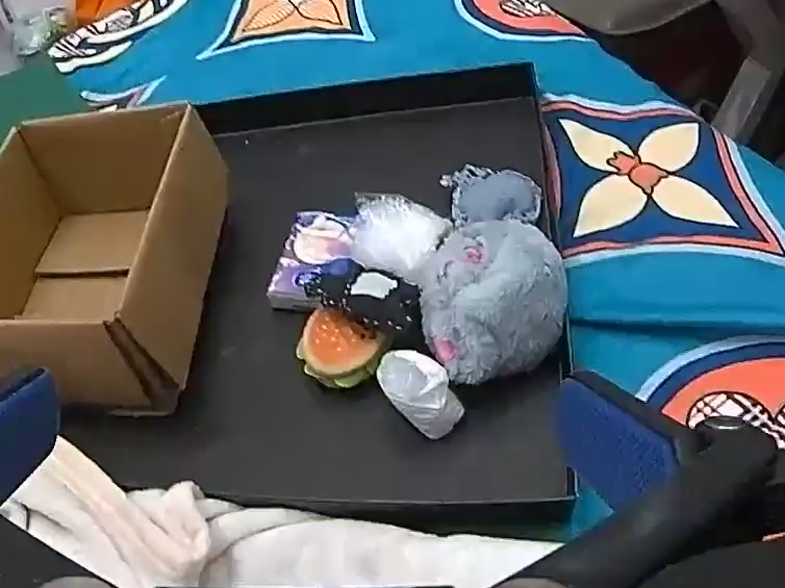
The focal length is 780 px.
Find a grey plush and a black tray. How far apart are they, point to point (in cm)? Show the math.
Grey plush: at (494, 287), depth ≈ 40.1 cm
Black tray: at (257, 433), depth ≈ 44.4 cm
Difference in the image plane ≈ 15.8 cm
Depth difference = 44.4 - 40.1 = 4.3 cm
Straight-line distance = √(difference in the image plane² + depth difference²) = √(15.8² + 4.3²) = 16.4 cm
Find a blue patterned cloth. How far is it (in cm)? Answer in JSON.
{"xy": [726, 291], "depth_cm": 42.5}
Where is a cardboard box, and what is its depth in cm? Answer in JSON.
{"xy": [77, 258], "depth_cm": 57.8}
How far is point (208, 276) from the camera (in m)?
0.51
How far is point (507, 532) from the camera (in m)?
0.35
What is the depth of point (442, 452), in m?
0.41
